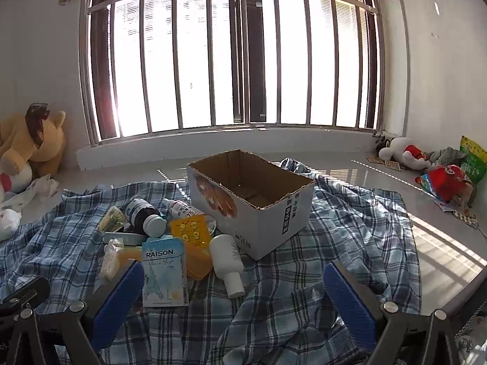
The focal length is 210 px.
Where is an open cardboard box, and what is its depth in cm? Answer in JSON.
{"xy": [261, 190], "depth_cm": 44.9}
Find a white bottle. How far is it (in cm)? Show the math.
Pixel: (228, 262)
Endpoints: (214, 270), (242, 262)
Apparent span = √((242 − 214)² + (270 − 262)²) = 29 px
True span ≈ 3.8 cm
Distance = focal length × true span ÷ apparent span = 210 × 3.8 ÷ 29 = 27.5 cm
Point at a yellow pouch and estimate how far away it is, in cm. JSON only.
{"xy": [190, 231], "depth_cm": 32.8}
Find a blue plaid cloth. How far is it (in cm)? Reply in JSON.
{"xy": [268, 314], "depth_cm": 22.3}
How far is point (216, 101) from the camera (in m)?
0.688
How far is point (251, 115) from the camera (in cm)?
72.1
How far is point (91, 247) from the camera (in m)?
0.324
